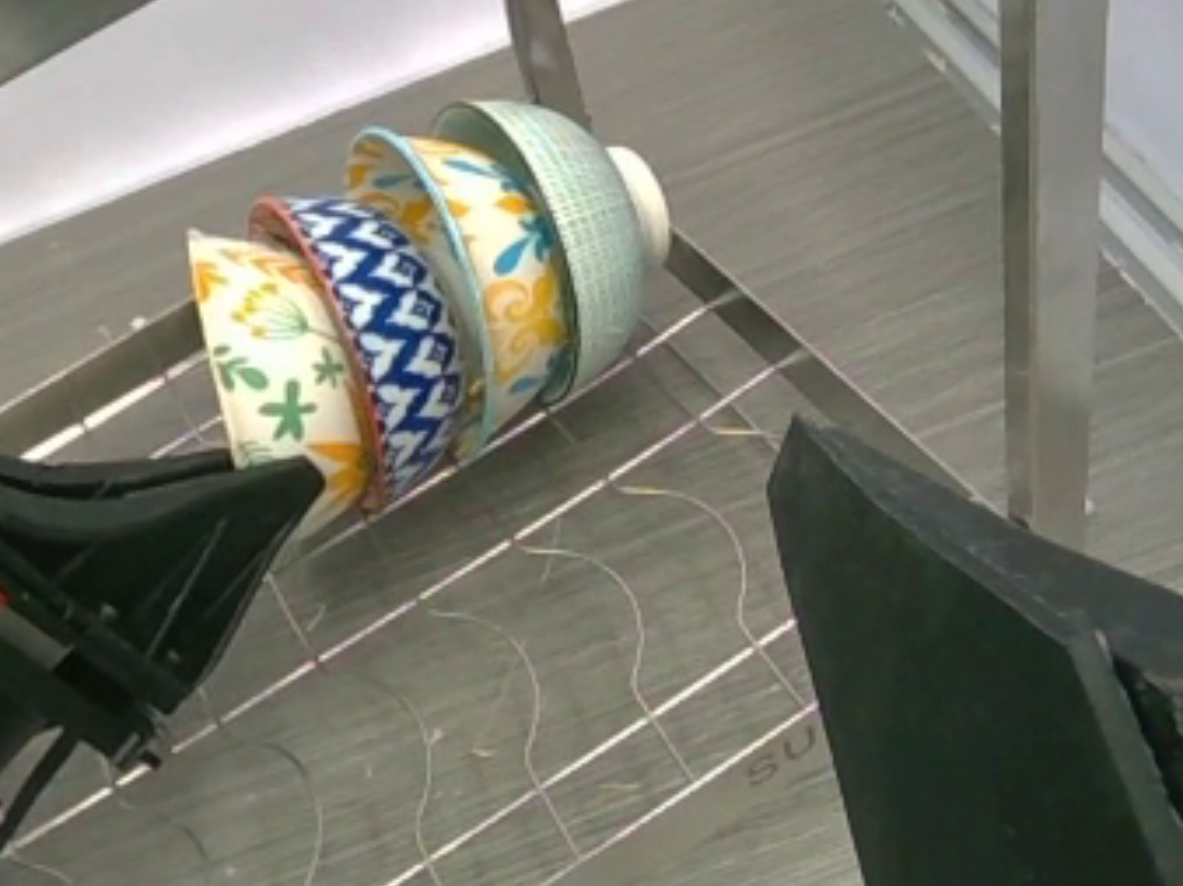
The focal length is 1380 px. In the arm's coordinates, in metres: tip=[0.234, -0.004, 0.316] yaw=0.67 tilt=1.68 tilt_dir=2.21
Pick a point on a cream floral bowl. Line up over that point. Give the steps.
Cream floral bowl: at (278, 355)
Spot straight below the gripper: below the picture
Gap right in the picture ≈ -0.091 m
Gap up in the picture ≈ 0.197 m
Picture right, in the arm's axes = (cos(yaw), sin(yaw)) = (cos(0.67), sin(0.67)) = (0.784, 0.621)
Picture up, in the arm's axes = (-sin(yaw), cos(yaw)) = (-0.621, 0.784)
Move = gap right * picture right + gap up * picture up = -0.091 * (0.784, 0.621) + 0.197 * (-0.621, 0.784) = (-0.194, 0.098) m
Target = tip + move = (0.234, -0.004) + (-0.194, 0.098) = (0.040, 0.094) m
Length of the move = sqrt((-0.194)^2 + 0.098^2) = 0.217 m
Already lined up (within 0.02 m)? 0.217 >= 0.02, so no
